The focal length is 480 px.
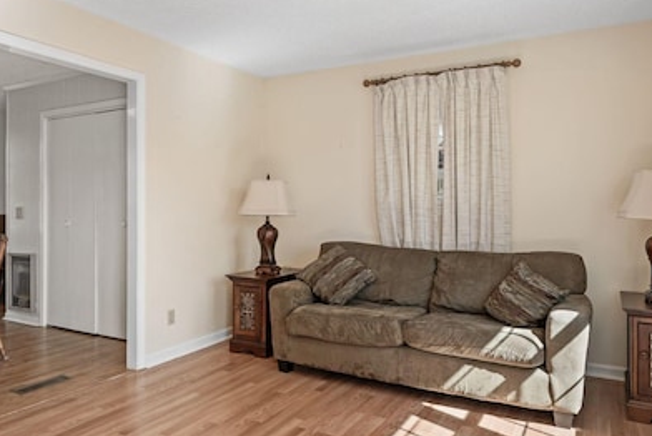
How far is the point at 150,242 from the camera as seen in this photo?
382 cm

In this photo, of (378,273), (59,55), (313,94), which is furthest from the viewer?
(313,94)

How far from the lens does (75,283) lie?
478cm

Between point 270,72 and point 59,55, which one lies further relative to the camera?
point 270,72

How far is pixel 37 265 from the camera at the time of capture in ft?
16.5

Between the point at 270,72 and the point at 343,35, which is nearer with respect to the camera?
the point at 343,35

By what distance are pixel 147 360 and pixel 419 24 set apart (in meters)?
3.20

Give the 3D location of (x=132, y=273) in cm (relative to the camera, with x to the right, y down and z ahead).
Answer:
(-146, 42, 377)

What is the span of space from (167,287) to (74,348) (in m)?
1.07

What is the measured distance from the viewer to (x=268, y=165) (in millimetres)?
4893

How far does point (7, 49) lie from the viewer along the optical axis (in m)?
2.95

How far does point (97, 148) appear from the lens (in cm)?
459

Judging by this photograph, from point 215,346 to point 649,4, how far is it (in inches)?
163

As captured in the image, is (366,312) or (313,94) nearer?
(366,312)

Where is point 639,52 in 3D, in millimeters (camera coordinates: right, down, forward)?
(2200, -1161, 3217)

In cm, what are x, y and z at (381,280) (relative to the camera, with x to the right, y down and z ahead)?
(44, 48, 371)

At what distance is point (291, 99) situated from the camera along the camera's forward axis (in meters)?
4.74

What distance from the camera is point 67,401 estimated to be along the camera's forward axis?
3112mm

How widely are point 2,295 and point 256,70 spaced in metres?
4.06

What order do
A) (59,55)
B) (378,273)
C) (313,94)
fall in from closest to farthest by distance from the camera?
(59,55) < (378,273) < (313,94)

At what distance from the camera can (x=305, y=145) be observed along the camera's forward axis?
4661 mm

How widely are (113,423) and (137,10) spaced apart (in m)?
2.57

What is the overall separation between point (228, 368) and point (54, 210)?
103 inches
